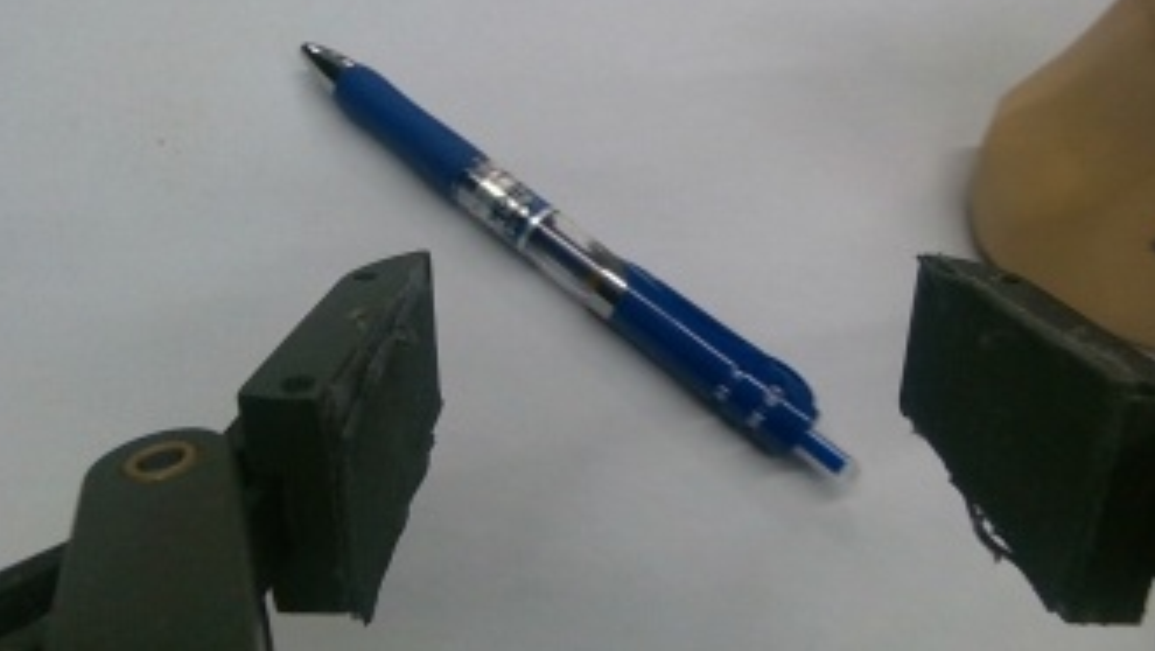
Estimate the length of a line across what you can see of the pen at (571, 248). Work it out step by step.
Real span ~ 14.8 cm
Edges: (310, 43), (849, 466)
Span in the image = sqrt((849 - 310)**2 + (466 - 43)**2) = 685 px
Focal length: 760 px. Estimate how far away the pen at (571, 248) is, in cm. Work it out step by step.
Depth = focal length * real span / span in the image = 760 * 14.8 / 685 = 16.4 cm
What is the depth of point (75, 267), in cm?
14.1
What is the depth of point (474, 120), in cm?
18.2
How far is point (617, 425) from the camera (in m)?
0.14
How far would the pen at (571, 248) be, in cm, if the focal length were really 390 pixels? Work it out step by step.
Depth = focal length * real span / span in the image = 390 * 14.8 / 685 = 8.4 cm
